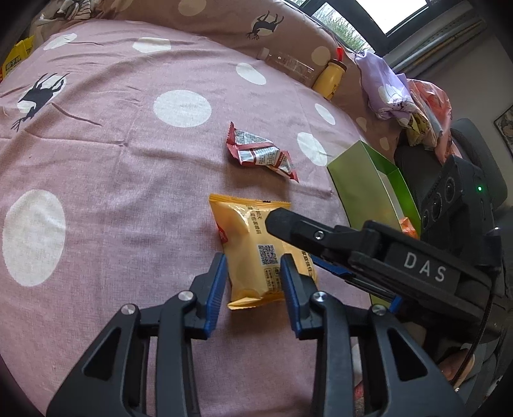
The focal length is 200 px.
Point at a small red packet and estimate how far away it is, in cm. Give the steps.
Location: (250, 149)
Edge pixels: (226, 138), (296, 172)
Apparent size = √((296 − 226)² + (172 − 138)²) = 78 px
Physical size ≈ 7.9 cm
Distance = focal length × physical size / apparent size = 200 × 7.9 / 78 = 20.3 cm
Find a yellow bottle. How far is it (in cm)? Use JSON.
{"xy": [326, 84], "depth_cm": 46.9}
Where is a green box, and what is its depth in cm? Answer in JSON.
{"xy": [371, 187], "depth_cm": 22.6}
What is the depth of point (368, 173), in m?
0.230
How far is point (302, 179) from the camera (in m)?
0.238
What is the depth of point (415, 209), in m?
0.310
